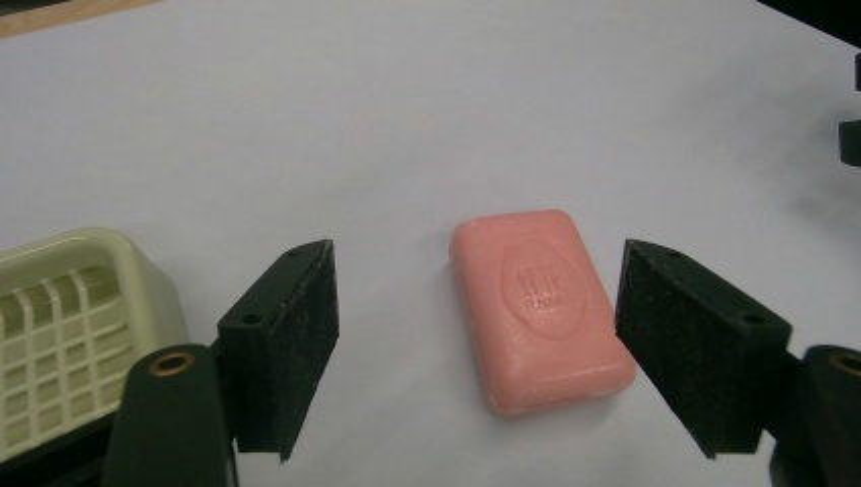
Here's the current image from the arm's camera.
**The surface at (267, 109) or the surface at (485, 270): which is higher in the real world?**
The surface at (485, 270) is higher.

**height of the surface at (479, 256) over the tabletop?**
It's 1.1 in up.

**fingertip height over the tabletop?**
I'd estimate 2.9 in.

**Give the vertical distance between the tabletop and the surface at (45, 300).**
It's 0.6 in up.

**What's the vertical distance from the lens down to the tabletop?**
It's 6.7 in up.

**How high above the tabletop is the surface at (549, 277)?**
It's 1.1 in up.

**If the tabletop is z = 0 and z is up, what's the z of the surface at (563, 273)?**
It's 1.1 in up.

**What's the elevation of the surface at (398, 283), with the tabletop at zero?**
It's 0.0 in up.

